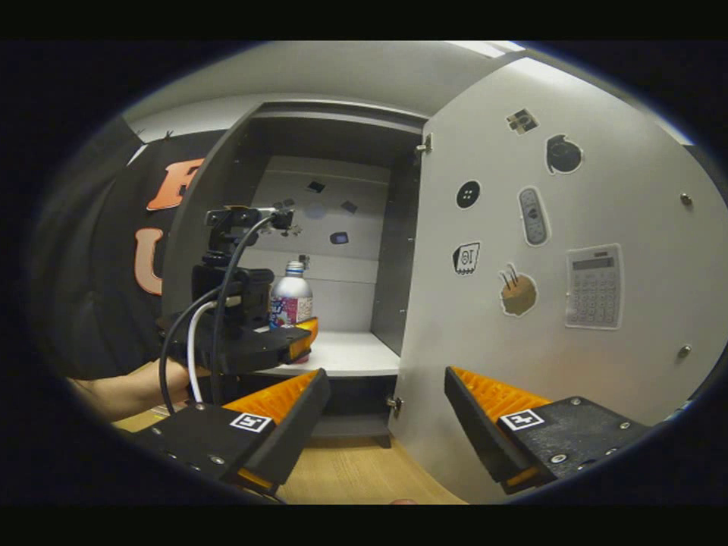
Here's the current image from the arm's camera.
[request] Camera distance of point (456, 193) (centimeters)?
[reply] about 29.0 cm
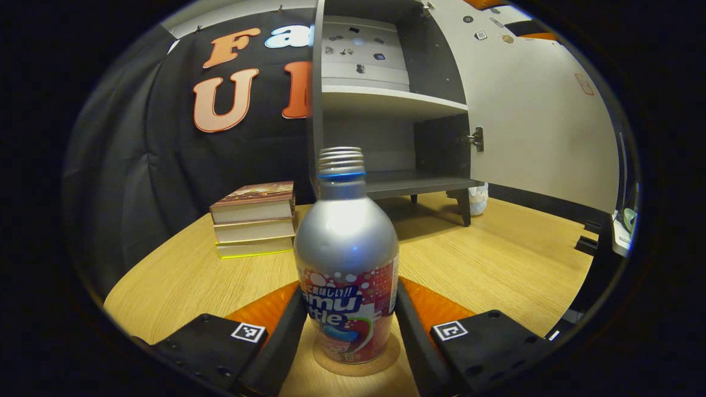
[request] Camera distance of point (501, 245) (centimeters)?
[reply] about 32.4 cm
